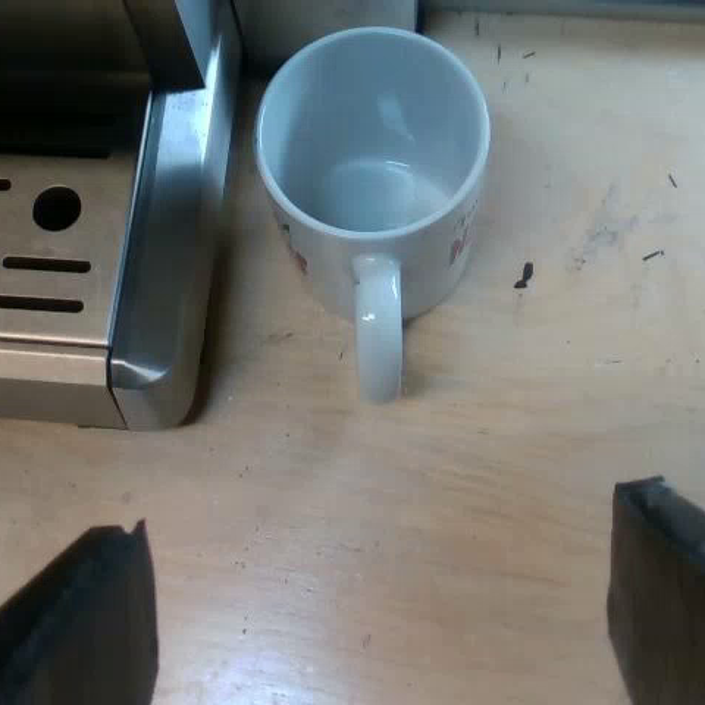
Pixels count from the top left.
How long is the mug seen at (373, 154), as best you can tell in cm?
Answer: 11.7cm
